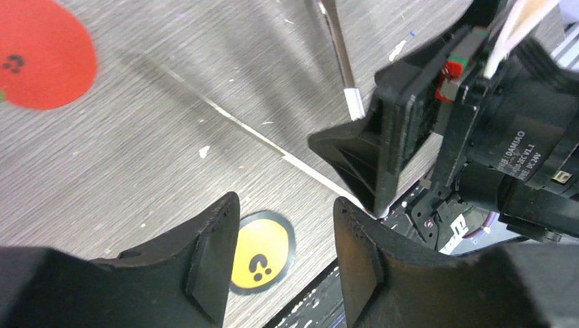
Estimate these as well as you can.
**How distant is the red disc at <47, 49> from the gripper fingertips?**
8.2 inches

